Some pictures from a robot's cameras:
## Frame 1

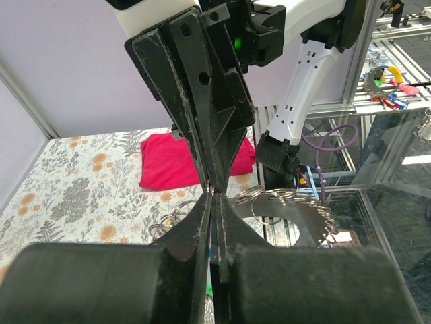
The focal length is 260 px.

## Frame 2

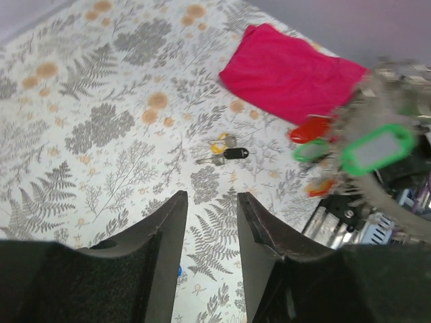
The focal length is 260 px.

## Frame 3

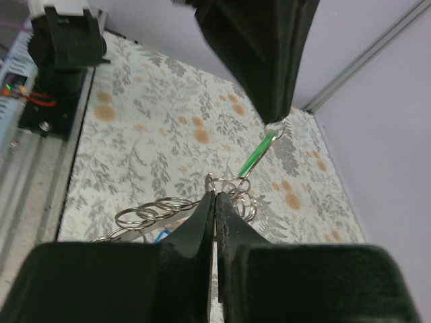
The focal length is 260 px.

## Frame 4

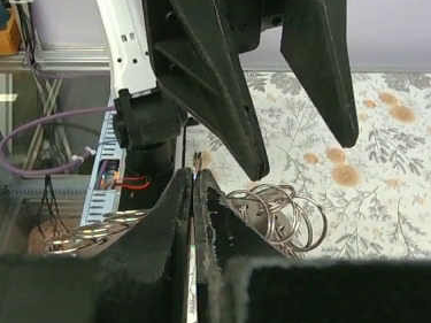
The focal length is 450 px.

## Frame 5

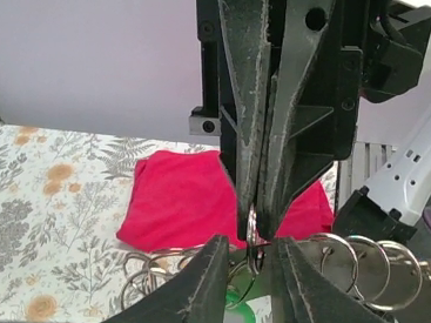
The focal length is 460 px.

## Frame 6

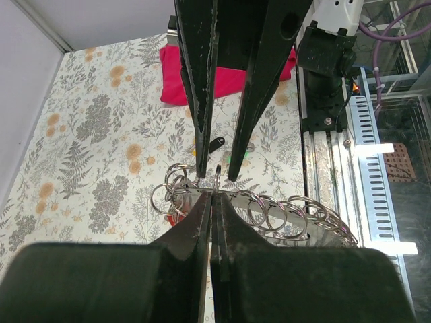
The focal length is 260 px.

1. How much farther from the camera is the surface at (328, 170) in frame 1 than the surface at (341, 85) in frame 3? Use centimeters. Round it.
35 cm
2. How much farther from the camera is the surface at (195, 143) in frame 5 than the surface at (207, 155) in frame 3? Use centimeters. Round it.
35 cm
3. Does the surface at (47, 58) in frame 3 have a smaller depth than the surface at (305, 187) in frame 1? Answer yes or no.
Yes
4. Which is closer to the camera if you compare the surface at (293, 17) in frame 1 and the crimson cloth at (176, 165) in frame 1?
The surface at (293, 17) in frame 1
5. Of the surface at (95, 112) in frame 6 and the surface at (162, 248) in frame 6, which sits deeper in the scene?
The surface at (95, 112) in frame 6
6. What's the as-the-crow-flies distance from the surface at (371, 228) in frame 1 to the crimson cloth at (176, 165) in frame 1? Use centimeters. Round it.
86 cm
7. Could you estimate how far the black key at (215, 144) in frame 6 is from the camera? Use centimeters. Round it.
55 cm
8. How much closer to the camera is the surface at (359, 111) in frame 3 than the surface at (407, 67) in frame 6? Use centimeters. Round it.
25 cm
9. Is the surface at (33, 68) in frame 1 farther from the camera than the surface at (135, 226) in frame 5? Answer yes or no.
Yes
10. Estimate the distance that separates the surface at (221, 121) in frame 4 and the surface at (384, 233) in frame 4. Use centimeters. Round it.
46 cm
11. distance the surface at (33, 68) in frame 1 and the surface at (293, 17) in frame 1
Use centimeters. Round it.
79 cm
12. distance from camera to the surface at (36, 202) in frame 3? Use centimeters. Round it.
35 cm
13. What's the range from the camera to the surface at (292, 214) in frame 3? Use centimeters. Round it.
60 cm
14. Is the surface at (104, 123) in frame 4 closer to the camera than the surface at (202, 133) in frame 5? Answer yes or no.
No
